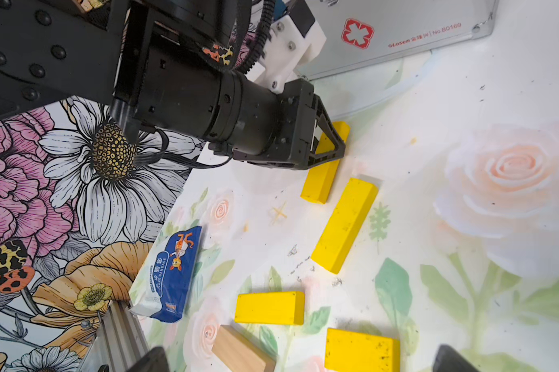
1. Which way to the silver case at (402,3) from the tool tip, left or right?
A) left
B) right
B) right
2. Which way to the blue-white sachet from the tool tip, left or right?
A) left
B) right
A) left
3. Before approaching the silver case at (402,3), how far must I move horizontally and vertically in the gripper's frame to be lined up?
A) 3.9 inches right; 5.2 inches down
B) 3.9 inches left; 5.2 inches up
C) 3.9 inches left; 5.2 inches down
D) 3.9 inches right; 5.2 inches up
D) 3.9 inches right; 5.2 inches up
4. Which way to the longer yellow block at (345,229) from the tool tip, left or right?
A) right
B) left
A) right
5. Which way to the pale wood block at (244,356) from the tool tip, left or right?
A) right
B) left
B) left
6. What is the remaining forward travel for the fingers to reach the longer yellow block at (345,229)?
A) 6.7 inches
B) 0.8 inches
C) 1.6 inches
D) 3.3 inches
A) 6.7 inches
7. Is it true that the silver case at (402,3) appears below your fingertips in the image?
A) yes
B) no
B) no
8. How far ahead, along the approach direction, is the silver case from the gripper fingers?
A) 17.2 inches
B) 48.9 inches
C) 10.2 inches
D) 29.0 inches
C) 10.2 inches
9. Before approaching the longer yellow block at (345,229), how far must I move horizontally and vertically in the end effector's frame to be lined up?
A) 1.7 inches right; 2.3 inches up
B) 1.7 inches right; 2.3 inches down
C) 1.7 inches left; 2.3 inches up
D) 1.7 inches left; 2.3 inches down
B) 1.7 inches right; 2.3 inches down
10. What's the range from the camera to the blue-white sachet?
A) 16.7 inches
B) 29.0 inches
A) 16.7 inches
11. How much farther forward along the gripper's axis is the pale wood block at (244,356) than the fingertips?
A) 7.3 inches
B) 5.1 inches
B) 5.1 inches
